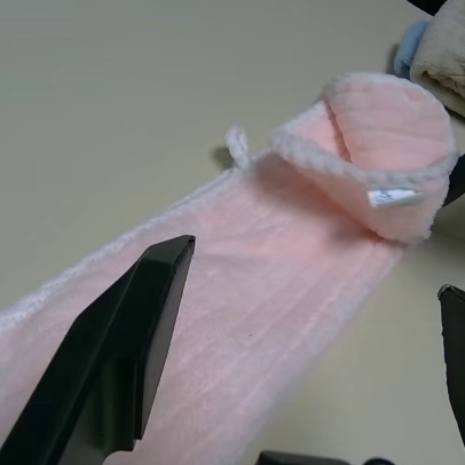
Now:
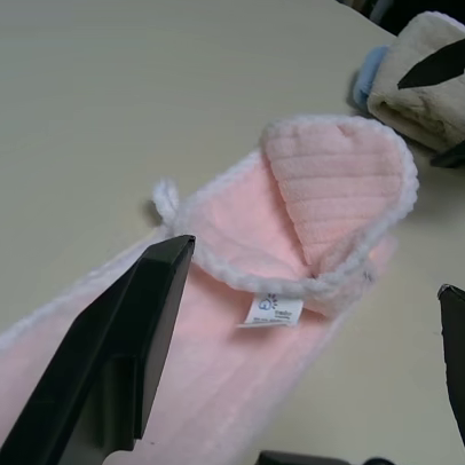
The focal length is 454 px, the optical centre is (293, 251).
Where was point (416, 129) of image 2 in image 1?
[454, 99]
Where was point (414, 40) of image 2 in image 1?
[456, 12]
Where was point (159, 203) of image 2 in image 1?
[232, 147]
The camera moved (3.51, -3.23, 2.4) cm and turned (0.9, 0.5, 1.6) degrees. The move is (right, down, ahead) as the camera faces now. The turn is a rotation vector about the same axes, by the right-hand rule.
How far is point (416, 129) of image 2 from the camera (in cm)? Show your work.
Match in image 1: (454, 99)
Lens distortion: small
With the camera's turn undone = (454, 99) rotated by (-0.9, -0.5, -1.6) degrees = (445, 103)
Disparity in x = 445 - 416 = 29 px
Pixels from centre = 445 - 293 = 152 px
Depth = (focal length * move right - pixels from centre * move ahead) / disparity = (454 * 3.51 - 152 * 2.4) / 29 = (1593.54 - 364.8) / 29 = 1228.74 / 29 = 42.4 cm
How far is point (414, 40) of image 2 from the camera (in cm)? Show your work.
Match in image 1: (456, 12)
Lens distortion: small
With the camera's turn undone = (456, 12) rotated by (-0.9, -0.5, -1.6) degrees = (444, 17)
Disparity in x = 444 - 414 = 30 px
Pixels from centre = 444 - 293 = 151 px
Depth = (focal length * move right - pixels from centre * move ahead) / disparity = (454 * 3.51 - 151 * 2.4) / 30 = (1593.54 - 362.4) / 30 = 1231.14 / 30 = 41.0 cm
